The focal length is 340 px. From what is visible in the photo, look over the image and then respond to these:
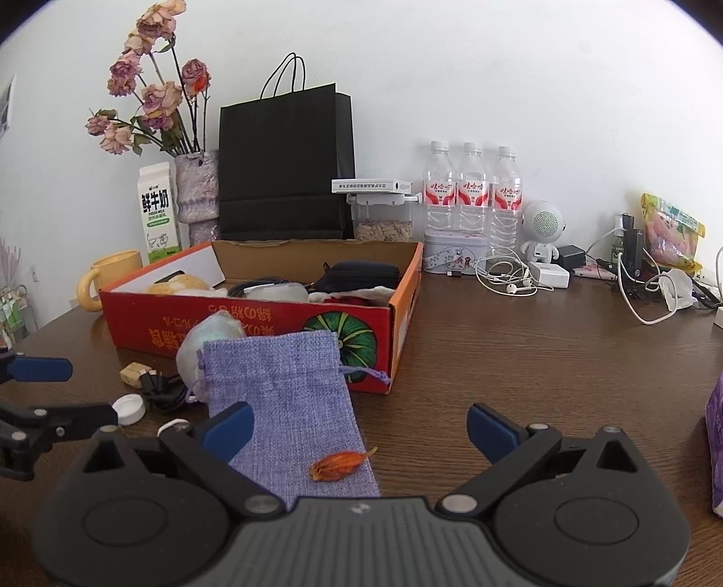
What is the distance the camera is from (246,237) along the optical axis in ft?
1.985

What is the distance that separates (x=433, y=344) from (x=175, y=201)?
2.009 ft

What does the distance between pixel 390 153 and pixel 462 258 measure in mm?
259

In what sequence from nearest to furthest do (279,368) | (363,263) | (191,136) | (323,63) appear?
(279,368) → (363,263) → (323,63) → (191,136)

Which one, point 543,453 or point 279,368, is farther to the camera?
point 279,368

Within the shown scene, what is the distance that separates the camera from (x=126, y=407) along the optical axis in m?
0.209

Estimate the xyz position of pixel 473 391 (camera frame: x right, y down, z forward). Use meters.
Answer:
(0.086, 0.051, 0.248)

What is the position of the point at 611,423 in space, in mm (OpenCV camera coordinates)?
(189, 74, 196)

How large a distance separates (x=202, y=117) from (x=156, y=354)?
62.5 cm

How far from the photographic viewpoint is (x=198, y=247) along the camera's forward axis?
0.451m

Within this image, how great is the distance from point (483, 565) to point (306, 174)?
58.5 cm

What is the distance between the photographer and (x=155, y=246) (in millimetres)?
587

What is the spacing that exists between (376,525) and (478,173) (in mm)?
608

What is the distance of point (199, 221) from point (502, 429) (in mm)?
681

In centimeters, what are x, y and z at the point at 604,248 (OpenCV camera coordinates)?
(49.5, -15.8, 54.4)

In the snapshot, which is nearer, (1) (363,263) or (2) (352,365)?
(2) (352,365)

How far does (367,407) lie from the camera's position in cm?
23.7

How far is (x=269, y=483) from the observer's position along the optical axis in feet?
0.548

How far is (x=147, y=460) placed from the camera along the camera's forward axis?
0.071 meters

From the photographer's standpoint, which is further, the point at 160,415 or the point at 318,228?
the point at 318,228

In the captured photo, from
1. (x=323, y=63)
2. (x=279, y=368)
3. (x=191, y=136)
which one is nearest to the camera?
(x=279, y=368)

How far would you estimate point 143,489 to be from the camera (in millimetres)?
50

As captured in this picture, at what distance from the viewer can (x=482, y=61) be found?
465mm
